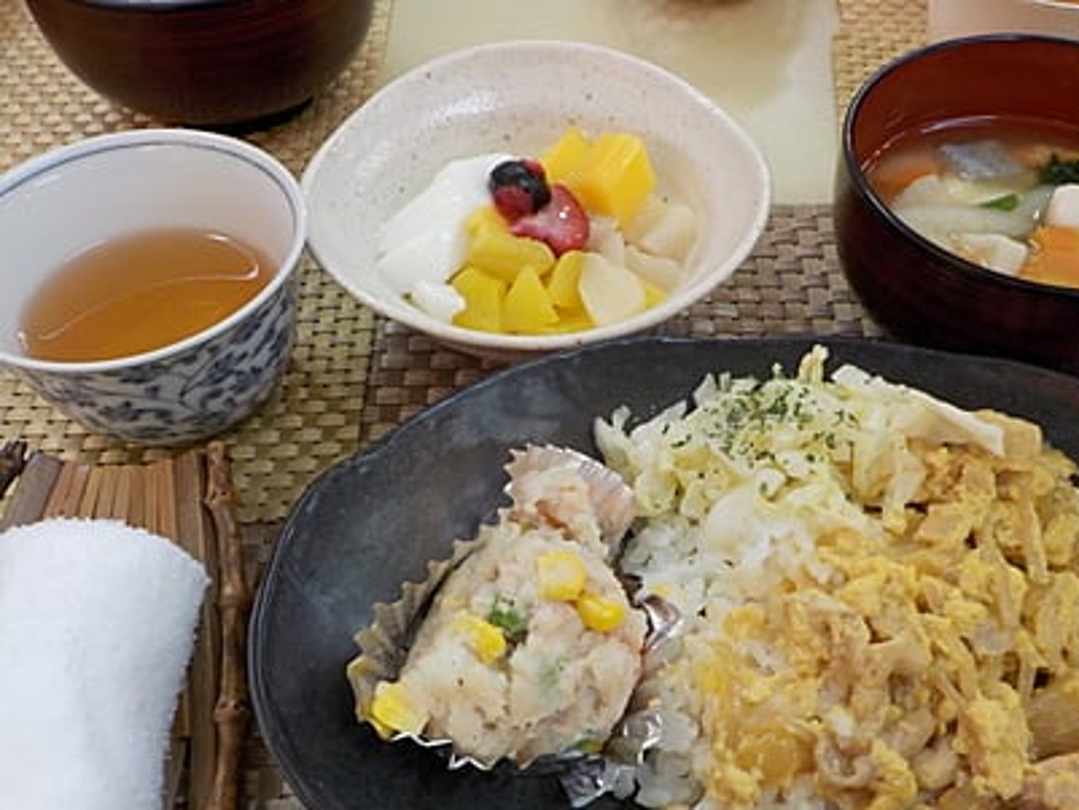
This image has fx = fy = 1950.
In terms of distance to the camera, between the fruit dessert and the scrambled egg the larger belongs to the fruit dessert.
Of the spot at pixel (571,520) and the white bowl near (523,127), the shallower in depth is the spot at pixel (571,520).
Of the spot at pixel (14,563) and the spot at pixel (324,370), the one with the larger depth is the spot at pixel (324,370).
